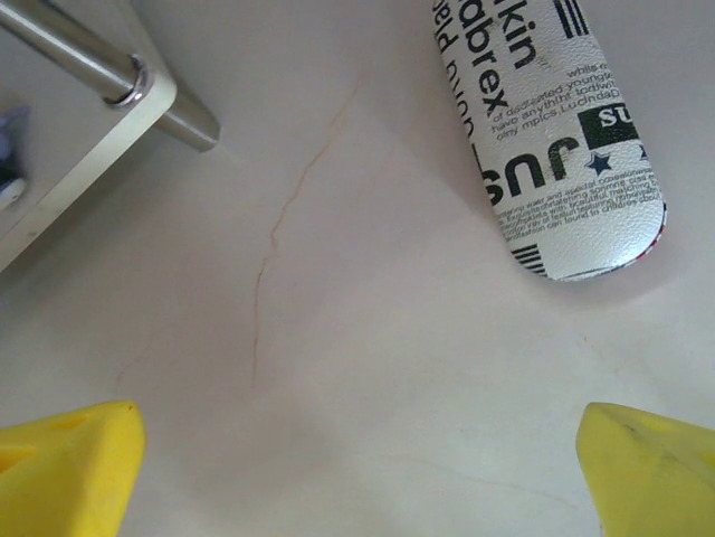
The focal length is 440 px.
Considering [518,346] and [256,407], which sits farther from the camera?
[256,407]

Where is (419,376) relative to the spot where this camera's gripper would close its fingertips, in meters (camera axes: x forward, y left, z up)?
(0.121, -0.030, -0.019)

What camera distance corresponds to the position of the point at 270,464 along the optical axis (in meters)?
0.237

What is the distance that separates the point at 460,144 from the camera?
8.84 inches

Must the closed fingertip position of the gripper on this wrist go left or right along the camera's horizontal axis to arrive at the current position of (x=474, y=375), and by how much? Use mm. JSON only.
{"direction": "right", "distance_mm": 55}

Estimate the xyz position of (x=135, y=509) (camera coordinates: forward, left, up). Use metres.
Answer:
(0.264, 0.133, -0.146)

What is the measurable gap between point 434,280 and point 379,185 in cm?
6.0

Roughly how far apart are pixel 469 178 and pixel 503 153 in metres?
0.035

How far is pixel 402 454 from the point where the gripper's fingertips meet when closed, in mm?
133

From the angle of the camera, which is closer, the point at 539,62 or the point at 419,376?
the point at 539,62

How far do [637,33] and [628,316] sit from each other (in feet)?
0.429

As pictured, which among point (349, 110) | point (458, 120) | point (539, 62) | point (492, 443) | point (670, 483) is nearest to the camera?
point (670, 483)

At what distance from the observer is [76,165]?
0.760ft

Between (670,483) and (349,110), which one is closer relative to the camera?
(670,483)

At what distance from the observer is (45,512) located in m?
0.067

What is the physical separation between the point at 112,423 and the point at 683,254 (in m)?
0.213

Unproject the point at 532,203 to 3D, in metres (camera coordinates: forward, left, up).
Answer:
(0.178, -0.072, 0.027)

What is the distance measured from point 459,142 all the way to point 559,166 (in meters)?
0.064

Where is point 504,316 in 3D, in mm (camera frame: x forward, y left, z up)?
(205, -70, -22)

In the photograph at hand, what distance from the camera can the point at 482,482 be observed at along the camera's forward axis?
19.8cm

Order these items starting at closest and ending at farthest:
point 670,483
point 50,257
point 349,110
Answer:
point 670,483, point 349,110, point 50,257

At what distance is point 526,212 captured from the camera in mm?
180

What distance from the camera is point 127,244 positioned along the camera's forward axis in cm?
29.8

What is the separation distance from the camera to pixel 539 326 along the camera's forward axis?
7.83 inches

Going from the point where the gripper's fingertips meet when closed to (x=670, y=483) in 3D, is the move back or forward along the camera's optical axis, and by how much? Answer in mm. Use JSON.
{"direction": "back", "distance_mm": 26}

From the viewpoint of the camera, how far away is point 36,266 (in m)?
0.329

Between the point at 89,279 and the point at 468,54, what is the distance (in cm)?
28.2
